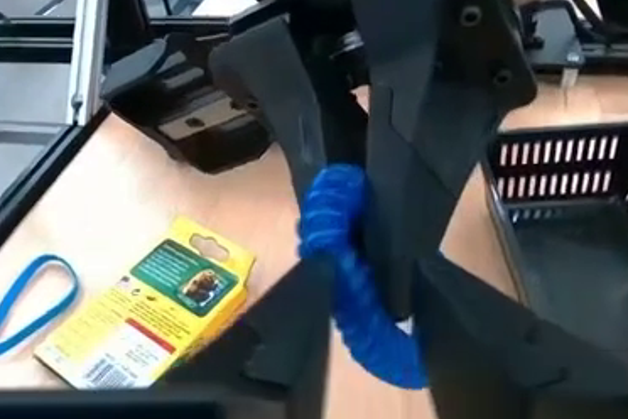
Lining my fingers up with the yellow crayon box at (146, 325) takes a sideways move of 11 centimeters left.
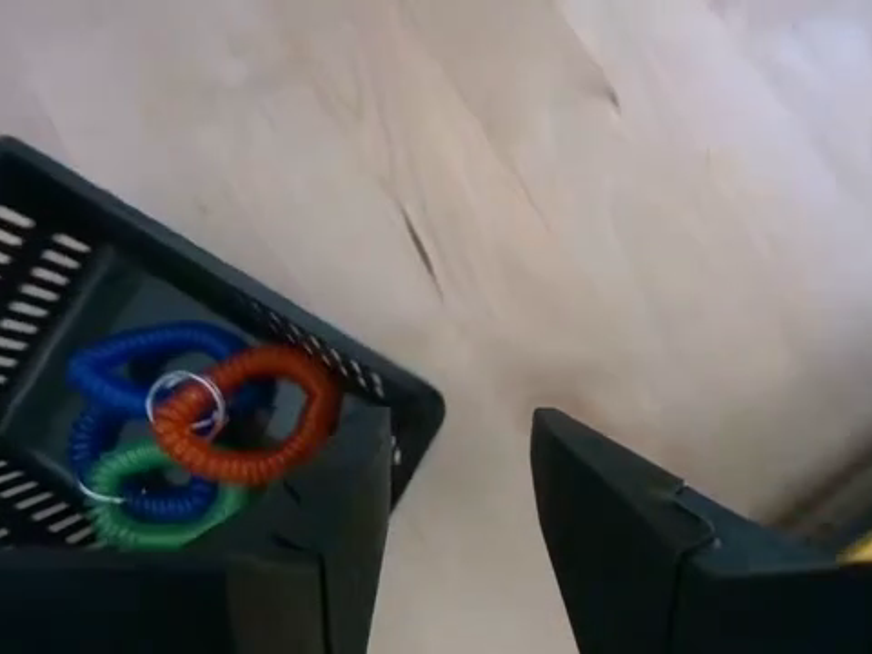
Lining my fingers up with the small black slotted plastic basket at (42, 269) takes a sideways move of 14 centimeters left.
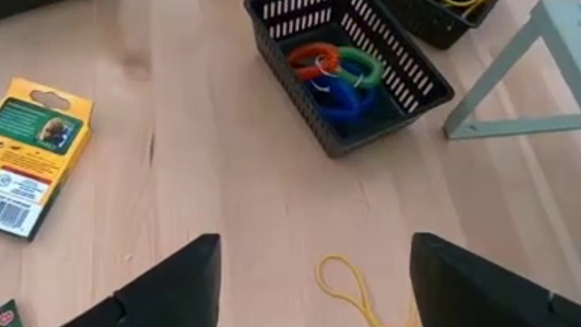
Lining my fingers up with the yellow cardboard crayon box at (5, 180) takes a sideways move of 20 centimeters left.
